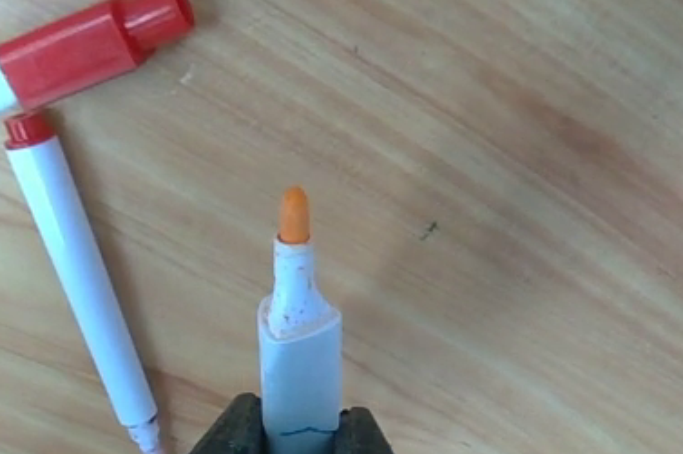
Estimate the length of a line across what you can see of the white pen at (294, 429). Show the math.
Real span ≈ 1.2 cm
Endpoints: (264, 431), (336, 427)
Apparent span = √((336 − 264)² + (431 − 427)²) = 72 px
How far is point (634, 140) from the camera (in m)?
0.147
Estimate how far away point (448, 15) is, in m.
0.138
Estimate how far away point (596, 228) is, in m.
0.156
